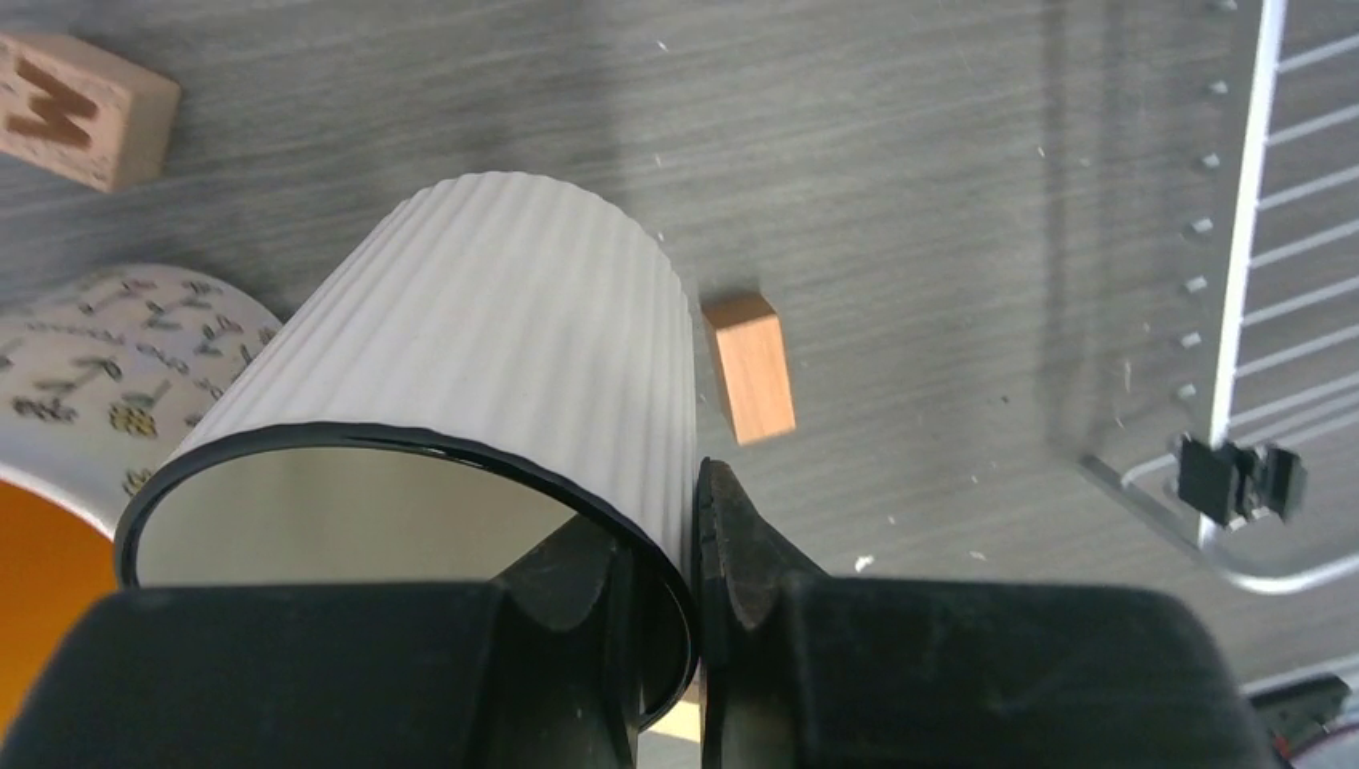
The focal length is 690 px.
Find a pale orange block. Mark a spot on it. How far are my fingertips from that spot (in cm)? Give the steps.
Where the fingertips would meet: at (667, 472), depth ~ 14.9 cm
Pale orange block: at (87, 104), depth ~ 18.0 cm
Forward = object depth - fingertip depth = 18.0 - 14.9 = 3.1 cm
Right of the fingertips ~ -15.3 cm
Down from the fingertips ~ -9.2 cm
Straight-line distance = sqrt(forward**2 + right**2 + down**2) = sqrt(3.1**2 + (-15.3)**2 + (-9.2)**2) = 18.1 cm
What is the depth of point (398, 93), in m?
0.217
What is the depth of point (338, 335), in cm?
9.9
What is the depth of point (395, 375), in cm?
9.0
